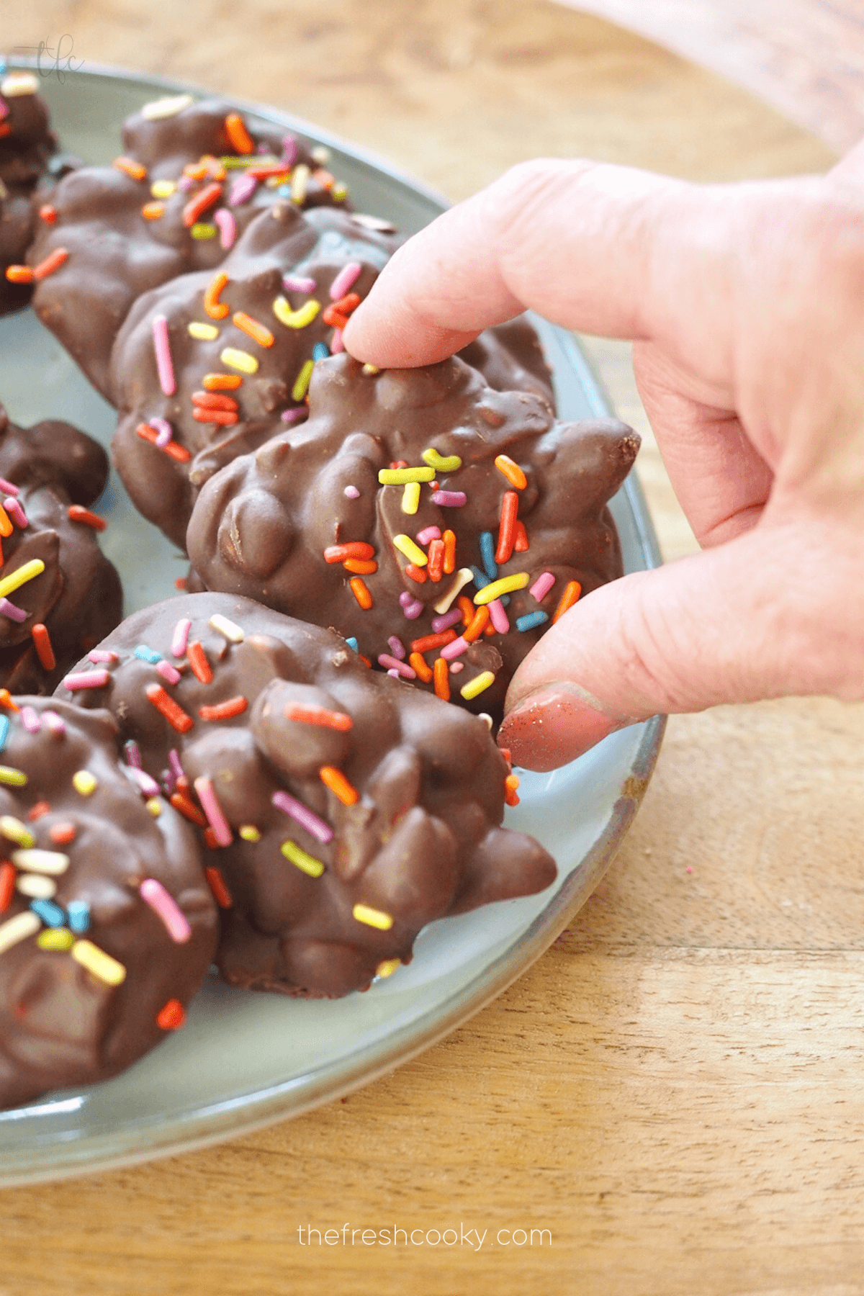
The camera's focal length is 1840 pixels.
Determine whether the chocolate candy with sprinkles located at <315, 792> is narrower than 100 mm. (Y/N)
Y
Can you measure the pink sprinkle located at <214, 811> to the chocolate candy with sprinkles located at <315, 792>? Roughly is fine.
13 mm
